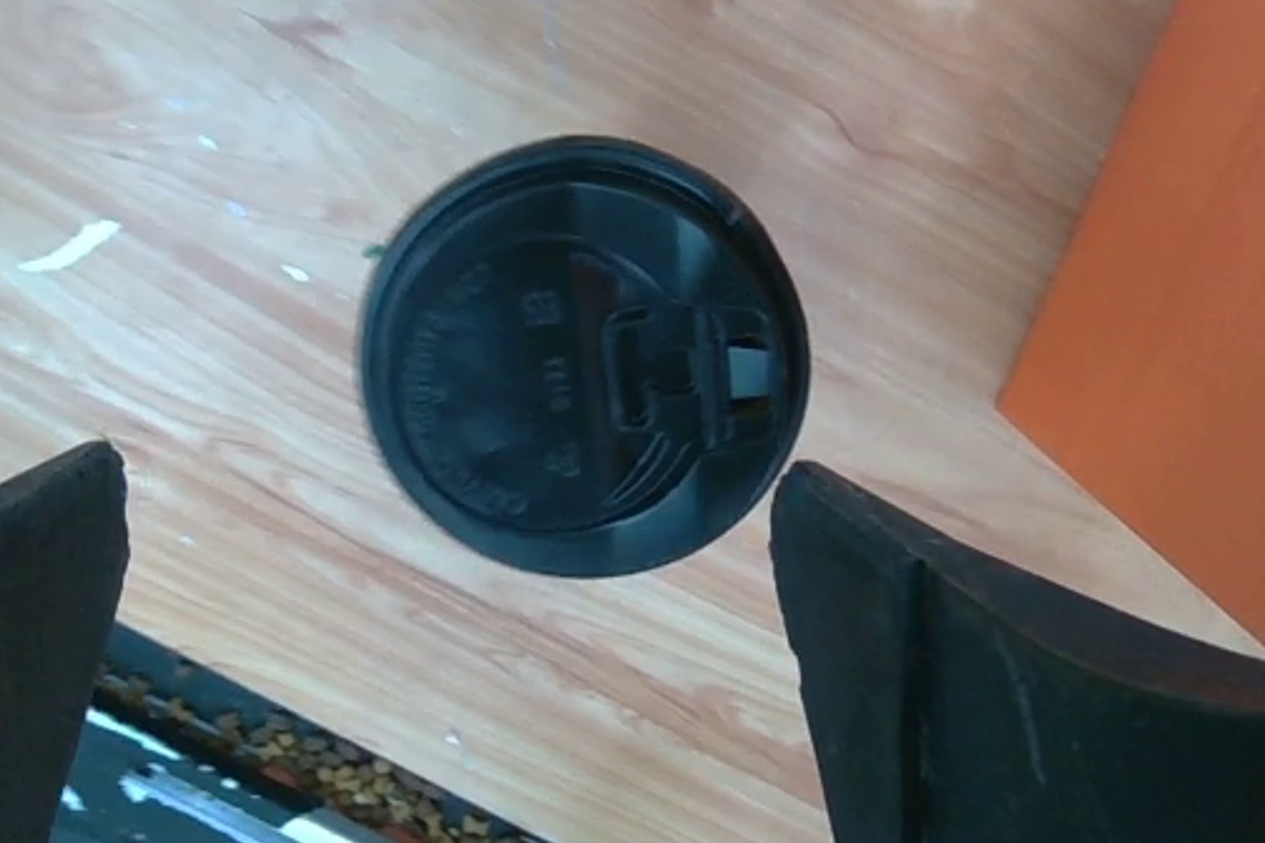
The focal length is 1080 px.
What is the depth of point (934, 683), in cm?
9.3
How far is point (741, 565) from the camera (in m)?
0.338
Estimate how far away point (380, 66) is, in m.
0.313
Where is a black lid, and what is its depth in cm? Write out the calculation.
Position in the image: (583, 344)
Edge pixels: (362, 357), (806, 357)
Size in the image = 806 - 362 = 444 px
Actual size ≈ 8.6 cm
Distance = focal length × actual size / size in the image = 1080 × 8.6 / 444 = 20.9 cm
